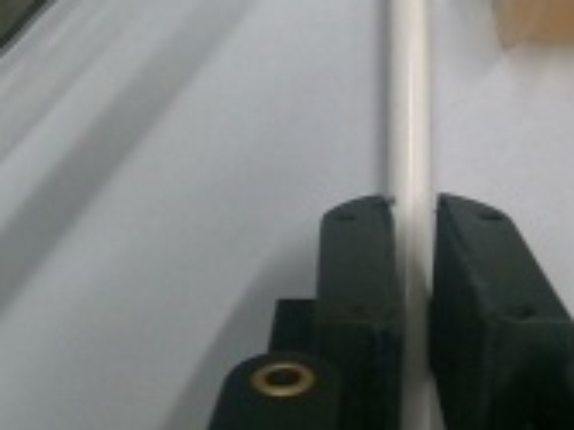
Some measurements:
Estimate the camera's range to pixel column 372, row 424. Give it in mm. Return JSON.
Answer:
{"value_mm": 74}
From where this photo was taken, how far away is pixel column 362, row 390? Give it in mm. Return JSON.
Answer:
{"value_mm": 73}
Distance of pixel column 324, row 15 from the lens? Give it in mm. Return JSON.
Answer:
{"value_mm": 138}
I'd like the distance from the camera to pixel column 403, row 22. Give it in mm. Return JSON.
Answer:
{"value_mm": 136}
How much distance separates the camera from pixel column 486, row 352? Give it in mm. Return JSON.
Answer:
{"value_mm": 72}
